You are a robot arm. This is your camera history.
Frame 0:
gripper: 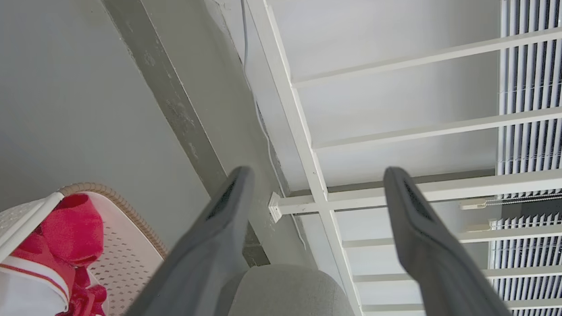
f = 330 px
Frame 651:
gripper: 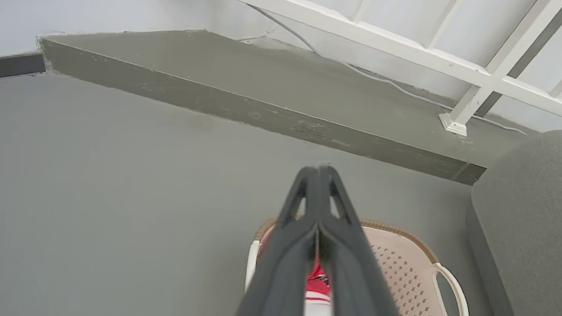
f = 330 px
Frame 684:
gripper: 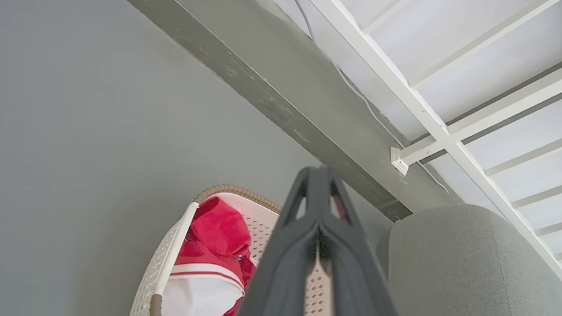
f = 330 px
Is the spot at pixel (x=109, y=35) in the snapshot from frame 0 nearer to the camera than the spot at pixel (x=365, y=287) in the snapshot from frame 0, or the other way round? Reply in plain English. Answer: Going with the spot at pixel (x=109, y=35) in the snapshot from frame 0.
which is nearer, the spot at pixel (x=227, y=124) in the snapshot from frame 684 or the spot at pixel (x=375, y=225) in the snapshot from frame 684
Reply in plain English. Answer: The spot at pixel (x=227, y=124) in the snapshot from frame 684 is closest.
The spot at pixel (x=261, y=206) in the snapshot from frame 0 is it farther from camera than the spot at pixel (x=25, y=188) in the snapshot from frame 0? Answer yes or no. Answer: yes
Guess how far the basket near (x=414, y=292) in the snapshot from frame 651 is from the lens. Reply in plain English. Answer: It's 50.1 cm away.
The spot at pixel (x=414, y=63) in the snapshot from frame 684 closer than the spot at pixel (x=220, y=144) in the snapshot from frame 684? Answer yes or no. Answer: no
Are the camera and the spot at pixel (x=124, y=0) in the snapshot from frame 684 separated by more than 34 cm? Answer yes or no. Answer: yes
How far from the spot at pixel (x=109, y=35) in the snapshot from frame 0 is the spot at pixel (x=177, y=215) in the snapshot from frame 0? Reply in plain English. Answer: They're about 38.6 cm apart.
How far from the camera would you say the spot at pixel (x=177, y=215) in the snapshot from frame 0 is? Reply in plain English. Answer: Maybe 74.3 cm.
